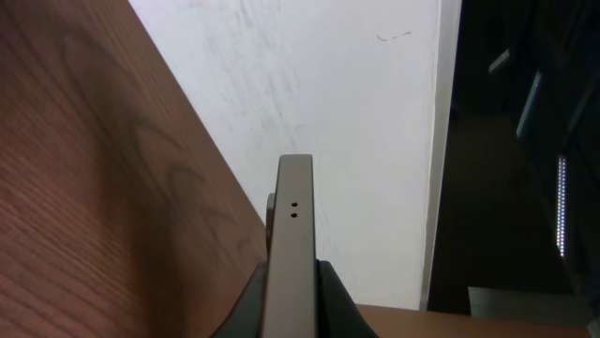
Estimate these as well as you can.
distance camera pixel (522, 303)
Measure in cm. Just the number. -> 87.7
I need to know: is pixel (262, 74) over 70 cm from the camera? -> No.
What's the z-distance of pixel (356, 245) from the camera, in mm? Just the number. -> 722
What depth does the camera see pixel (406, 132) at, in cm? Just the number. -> 44.3
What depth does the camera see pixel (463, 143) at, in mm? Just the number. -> 1227
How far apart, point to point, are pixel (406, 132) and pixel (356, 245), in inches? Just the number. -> 14.3
